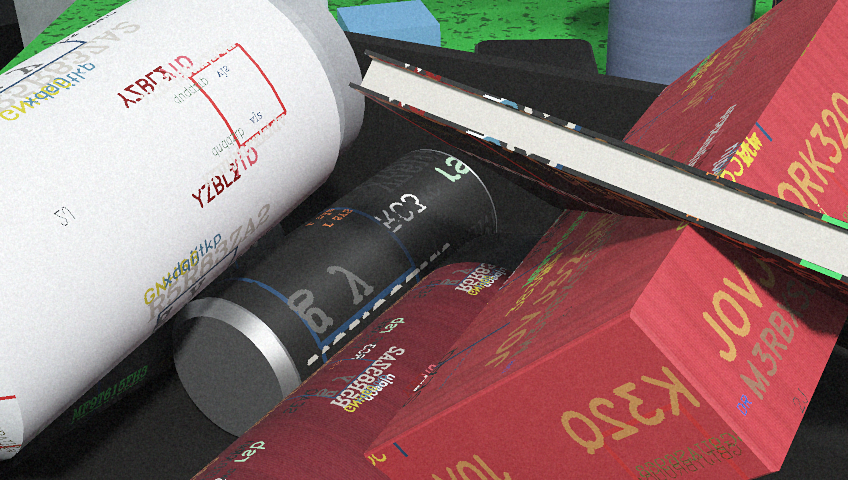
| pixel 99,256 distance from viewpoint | 10.1 inches |
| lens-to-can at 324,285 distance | 13.6 inches |
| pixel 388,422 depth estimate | 10.1 inches |
